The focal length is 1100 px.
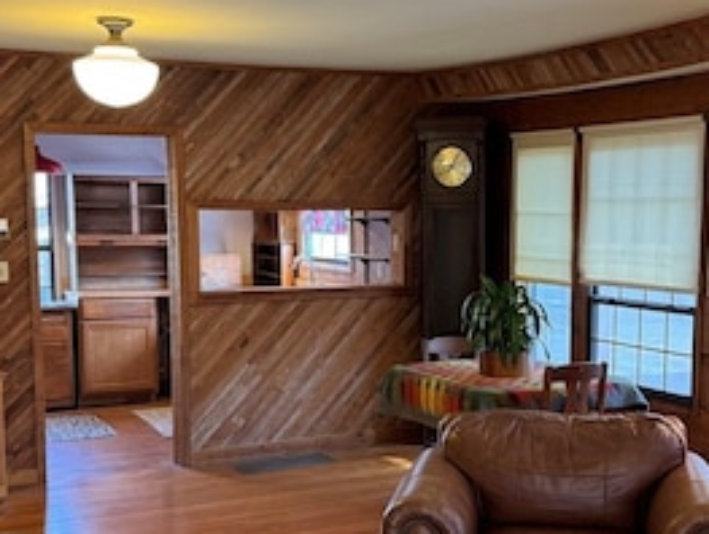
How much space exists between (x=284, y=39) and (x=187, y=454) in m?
2.76

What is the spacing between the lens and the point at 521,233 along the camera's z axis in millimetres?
7276

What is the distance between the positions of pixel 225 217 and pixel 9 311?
302 cm

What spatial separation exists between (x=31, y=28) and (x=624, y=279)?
344cm

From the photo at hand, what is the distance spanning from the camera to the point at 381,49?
20.9 feet

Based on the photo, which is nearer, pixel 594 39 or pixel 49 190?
pixel 594 39

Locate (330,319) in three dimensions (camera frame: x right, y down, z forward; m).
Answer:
(-0.15, 0.36, 7.46)

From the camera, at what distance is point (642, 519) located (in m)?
3.71

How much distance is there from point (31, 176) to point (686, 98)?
3.73 metres

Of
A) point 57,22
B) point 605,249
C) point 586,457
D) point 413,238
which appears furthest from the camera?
point 413,238

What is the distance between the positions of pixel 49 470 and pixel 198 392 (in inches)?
40.9

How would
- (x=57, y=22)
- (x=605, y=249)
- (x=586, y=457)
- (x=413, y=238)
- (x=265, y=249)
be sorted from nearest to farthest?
(x=586, y=457)
(x=57, y=22)
(x=605, y=249)
(x=413, y=238)
(x=265, y=249)

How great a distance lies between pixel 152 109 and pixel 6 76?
0.85m

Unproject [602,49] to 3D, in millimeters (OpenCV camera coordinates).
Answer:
(1313, -1141, 5806)

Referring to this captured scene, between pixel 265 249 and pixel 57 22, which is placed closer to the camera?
pixel 57 22

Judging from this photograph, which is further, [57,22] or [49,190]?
[49,190]

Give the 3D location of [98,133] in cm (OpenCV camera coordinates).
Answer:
(-149, -78, 669)

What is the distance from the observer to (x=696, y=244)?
18.9 ft

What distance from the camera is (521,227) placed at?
7274 millimetres

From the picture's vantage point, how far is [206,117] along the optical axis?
7043 millimetres

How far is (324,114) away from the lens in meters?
7.35

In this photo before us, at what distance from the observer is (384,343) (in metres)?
7.59

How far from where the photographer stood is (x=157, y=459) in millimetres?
7288
